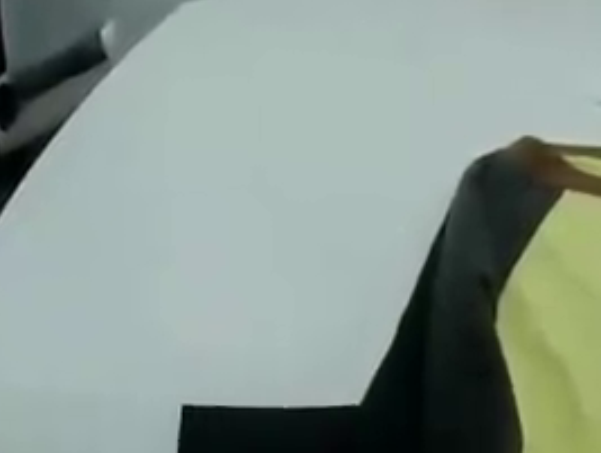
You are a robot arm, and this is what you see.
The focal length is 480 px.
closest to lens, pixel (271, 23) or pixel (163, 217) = Pixel (163, 217)
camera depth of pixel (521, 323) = 15cm
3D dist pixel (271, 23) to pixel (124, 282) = 42cm
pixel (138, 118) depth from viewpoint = 39cm
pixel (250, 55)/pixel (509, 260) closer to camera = Pixel (509, 260)
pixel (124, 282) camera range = 23cm
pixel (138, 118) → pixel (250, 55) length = 13cm
